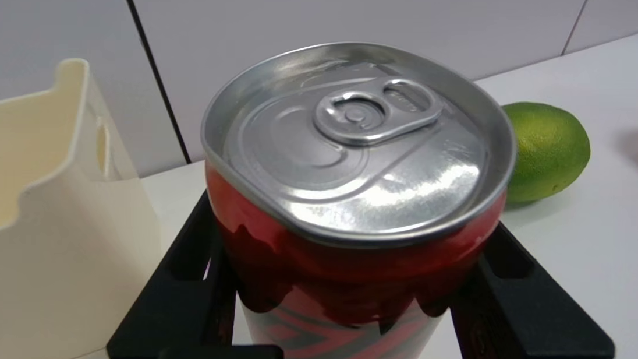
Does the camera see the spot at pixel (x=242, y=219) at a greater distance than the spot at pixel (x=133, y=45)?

no

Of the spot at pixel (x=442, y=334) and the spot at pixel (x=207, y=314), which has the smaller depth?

the spot at pixel (x=207, y=314)

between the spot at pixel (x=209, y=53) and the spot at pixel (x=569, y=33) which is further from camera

the spot at pixel (x=569, y=33)

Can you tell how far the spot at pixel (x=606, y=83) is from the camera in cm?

37.5 centimetres

